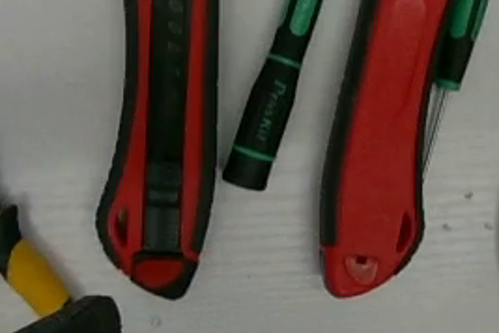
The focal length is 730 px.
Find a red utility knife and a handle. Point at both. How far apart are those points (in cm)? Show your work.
Red utility knife: pixel (370, 201), depth ≈ 26.6 cm
Handle: pixel (271, 100), depth ≈ 25.7 cm
Gap in the image plane ≈ 5.0 cm
Depth gap = 26.6 - 25.7 = 0.9 cm
Total distance = √(gap in the image plane² + depth gap²) = √(5.0² + 0.9²) = 5.1 cm
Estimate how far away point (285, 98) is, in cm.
25.8
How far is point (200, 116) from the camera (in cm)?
25.1
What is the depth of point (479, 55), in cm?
28.0
